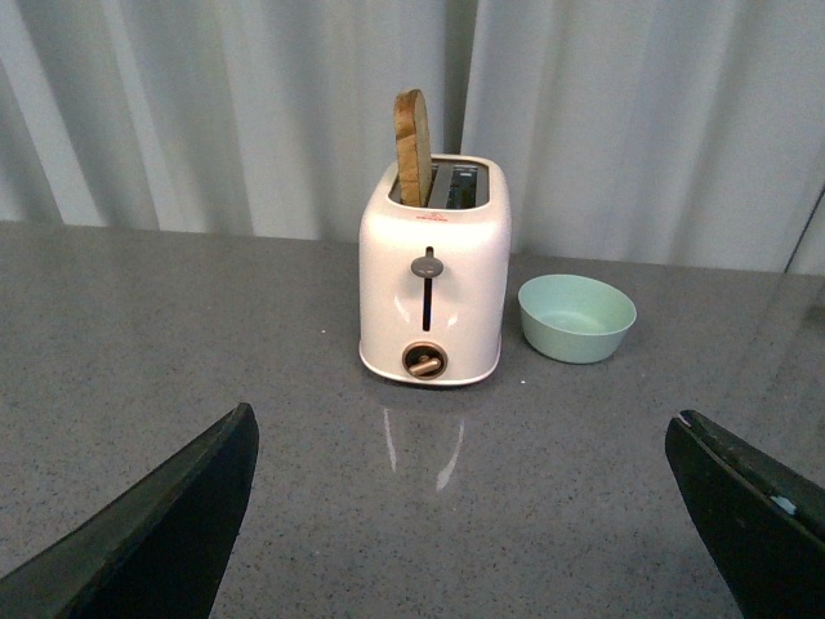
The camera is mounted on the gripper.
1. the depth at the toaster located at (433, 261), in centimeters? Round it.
38 cm
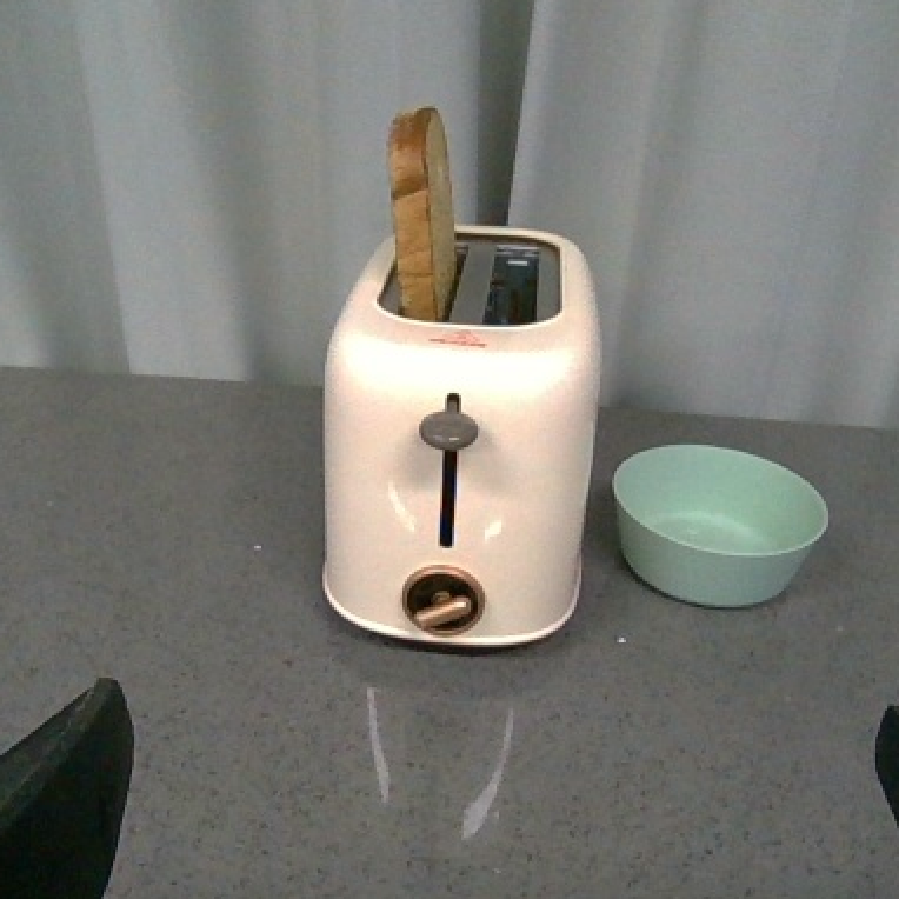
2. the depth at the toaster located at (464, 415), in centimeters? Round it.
39 cm
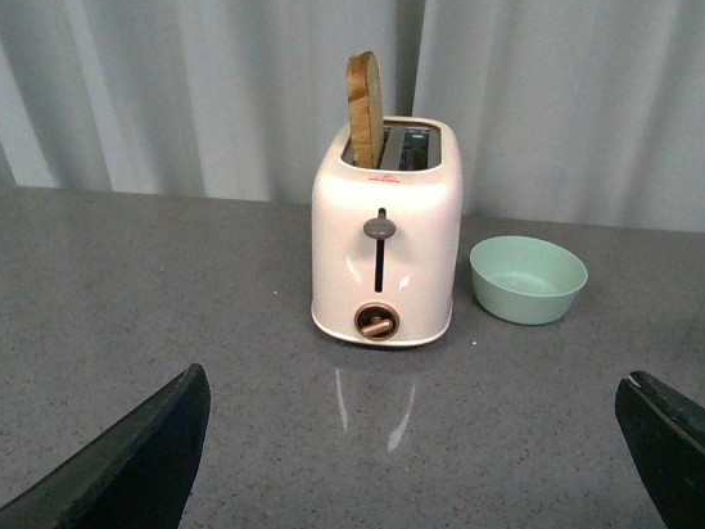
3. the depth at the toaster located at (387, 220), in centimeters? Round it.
39 cm
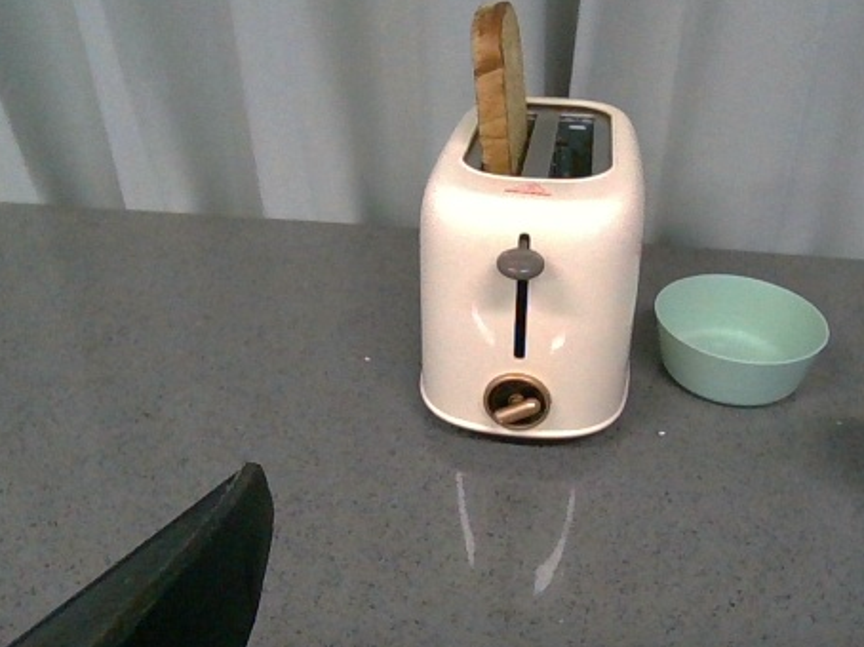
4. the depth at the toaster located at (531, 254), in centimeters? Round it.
39 cm
